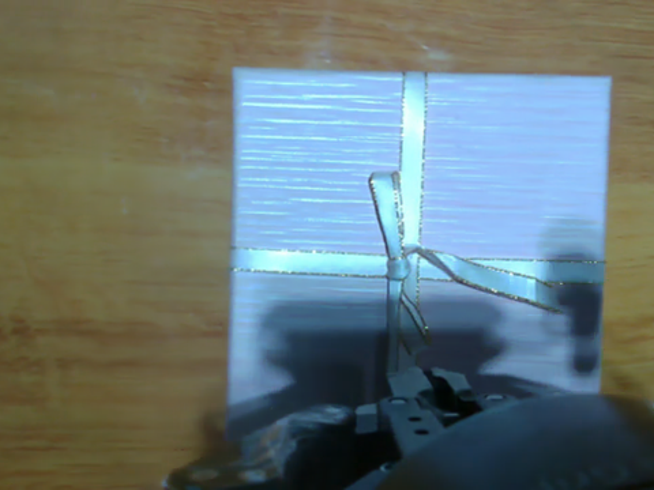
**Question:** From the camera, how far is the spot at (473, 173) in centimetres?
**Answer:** Around 24.6 cm.

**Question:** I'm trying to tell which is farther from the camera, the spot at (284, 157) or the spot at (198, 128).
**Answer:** The spot at (198, 128).

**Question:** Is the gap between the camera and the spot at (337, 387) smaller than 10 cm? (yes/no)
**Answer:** No.

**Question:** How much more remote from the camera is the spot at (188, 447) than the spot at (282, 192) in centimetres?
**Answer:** Around 7.8 cm.

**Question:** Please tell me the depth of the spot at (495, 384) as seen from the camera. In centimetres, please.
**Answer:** Around 24.9 cm.

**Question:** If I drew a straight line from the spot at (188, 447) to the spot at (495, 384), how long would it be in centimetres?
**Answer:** Around 16.5 cm.

